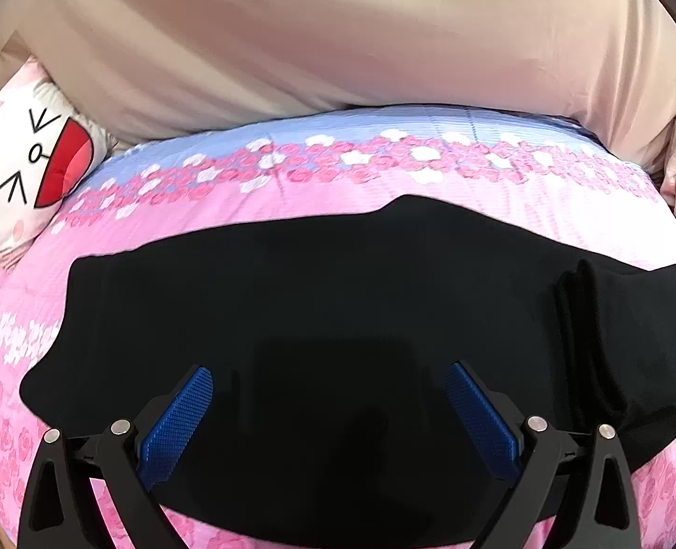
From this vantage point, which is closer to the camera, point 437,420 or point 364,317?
point 437,420

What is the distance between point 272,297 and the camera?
0.602ft

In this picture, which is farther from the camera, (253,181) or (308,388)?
(253,181)

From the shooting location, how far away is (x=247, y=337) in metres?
0.169

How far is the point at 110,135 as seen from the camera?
41.5 cm

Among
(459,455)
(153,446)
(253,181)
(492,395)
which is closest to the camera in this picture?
(153,446)

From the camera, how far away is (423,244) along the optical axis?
198 mm

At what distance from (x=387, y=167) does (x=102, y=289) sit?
31.9 centimetres

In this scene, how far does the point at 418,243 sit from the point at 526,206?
16.9 cm

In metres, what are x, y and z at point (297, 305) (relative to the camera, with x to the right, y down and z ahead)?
(-0.025, 0.019, 0.180)

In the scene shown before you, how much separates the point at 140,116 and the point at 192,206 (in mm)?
299

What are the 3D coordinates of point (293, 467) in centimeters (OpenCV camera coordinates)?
(-2.2, 9.9, 12.4)

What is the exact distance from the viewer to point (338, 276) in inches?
7.45

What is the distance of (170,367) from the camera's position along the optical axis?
15.8 centimetres

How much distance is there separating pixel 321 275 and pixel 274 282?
0.032 metres

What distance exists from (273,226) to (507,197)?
245mm

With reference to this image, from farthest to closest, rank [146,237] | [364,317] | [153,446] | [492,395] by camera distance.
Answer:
[146,237], [364,317], [492,395], [153,446]

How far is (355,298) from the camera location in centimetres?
17.9

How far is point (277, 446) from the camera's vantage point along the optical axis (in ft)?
0.433

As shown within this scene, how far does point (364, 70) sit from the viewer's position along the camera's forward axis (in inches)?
12.90

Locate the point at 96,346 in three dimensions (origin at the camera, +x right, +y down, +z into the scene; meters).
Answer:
(-0.190, 0.056, 0.165)

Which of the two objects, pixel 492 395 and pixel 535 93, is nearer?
pixel 492 395

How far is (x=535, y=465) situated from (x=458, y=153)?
36.9cm
